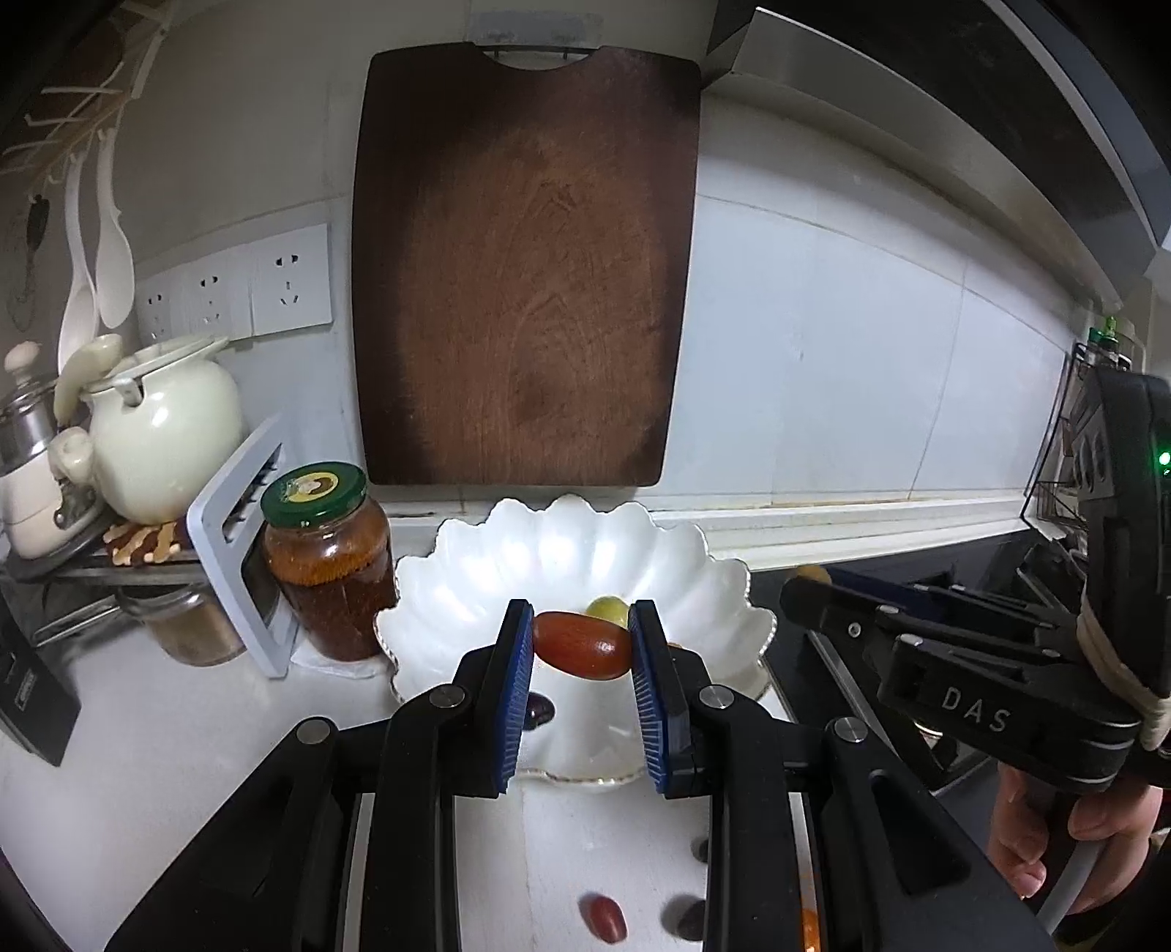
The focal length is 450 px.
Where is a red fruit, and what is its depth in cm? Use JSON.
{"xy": [583, 646], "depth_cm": 11.5}
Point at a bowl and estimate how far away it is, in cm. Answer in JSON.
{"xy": [558, 556], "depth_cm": 42.3}
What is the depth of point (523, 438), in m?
0.376
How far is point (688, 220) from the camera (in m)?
0.298
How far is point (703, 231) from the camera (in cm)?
32.9
